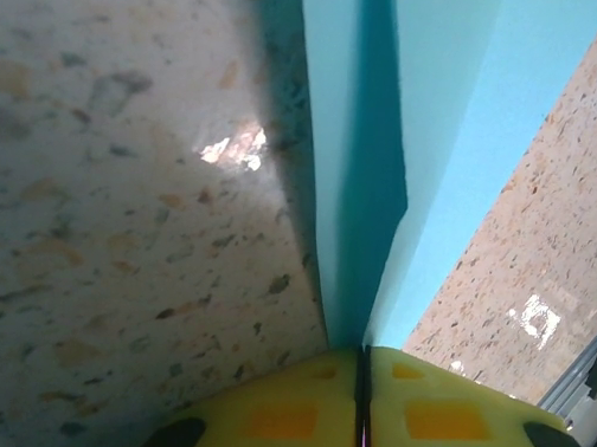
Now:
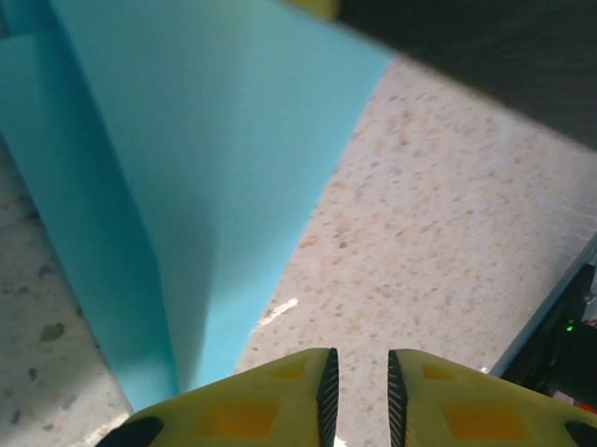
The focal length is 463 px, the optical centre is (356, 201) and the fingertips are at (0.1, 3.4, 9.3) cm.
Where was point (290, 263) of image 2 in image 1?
[489, 210]
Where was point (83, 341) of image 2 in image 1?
[304, 294]
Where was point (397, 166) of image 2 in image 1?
out of view
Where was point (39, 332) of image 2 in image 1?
[268, 284]
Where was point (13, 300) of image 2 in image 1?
[250, 248]
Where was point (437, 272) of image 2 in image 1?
out of view
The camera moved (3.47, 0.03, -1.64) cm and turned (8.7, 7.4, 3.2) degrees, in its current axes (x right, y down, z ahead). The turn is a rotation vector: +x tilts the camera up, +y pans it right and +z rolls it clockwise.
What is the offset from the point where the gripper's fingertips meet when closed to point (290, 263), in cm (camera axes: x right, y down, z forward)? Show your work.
In image 1: (489, 210)
Lens distortion: small
Corrected for the turn = (489, 210) rotated by (-8.7, -7.4, -3.2) degrees = (430, 274)
Disparity in x = 430 - 290 = 140 px
Pixels from centre = 430 - 356 = 74 px
Depth = (focal length · move right - pixels from centre · move ahead) / disparity = (463 · 3.47 - 74 · (-1.64)) / 140 = (1606.61 - (-121.36)) / 140 = 1727.97 / 140 = 12.3 cm
Right of the camera = (x - centre x) · depth / focal length = (290 - 356) · 12.3 / 463 = -1.8 cm
Down from the camera = (y - centre y) · depth / focal length = (263 - 201) · 12.3 / 463 = 1.6 cm
Offset = (right, down, depth) - fingertips = (-1.8, 1.6, 12.3) - (0.1, 3.4, 9.3) = (-1.9, -1.8, 3.0) cm
Would closing now pinch that exact spot? no
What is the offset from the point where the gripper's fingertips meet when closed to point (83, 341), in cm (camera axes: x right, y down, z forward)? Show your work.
In image 1: (304, 294)
Lens distortion: small
Corrected for the turn = (304, 294) rotated by (-8.7, -7.4, -3.2) degrees = (246, 378)
Disparity in x = 246 - 83 = 163 px
Pixels from centre = 246 - 356 = -110 px
Depth = (focal length · move right - pixels from centre · move ahead) / disparity = (463 · 3.47 - (-110) · (-1.64)) / 163 = (1606.61 - 180.4) / 163 = 1426.21 / 163 = 8.7 cm
Right of the camera = (x - centre x) · depth / focal length = (83 - 356) · 8.7 / 463 = -5.1 cm
Down from the camera = (y - centre y) · depth / focal length = (341 - 201) · 8.7 / 463 = 2.6 cm
Offset = (right, down, depth) - fingertips = (-5.1, 2.6, 8.7) - (0.1, 3.4, 9.3) = (-5.2, -0.8, -0.6) cm
Would closing now pinch that exact spot? no
